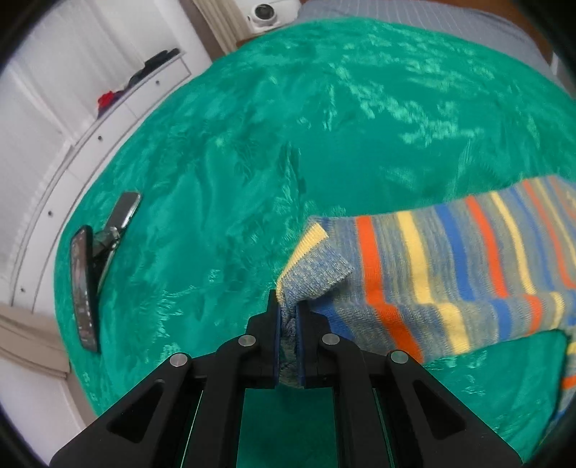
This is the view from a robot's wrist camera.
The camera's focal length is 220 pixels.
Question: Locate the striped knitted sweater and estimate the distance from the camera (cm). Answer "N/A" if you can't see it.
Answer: (443, 274), 8 centimeters

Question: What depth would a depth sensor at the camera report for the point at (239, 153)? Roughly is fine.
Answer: About 18 centimeters from the camera.

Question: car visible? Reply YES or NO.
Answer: NO

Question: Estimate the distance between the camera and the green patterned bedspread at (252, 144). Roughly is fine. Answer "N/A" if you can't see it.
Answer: Estimated at 18 centimeters.

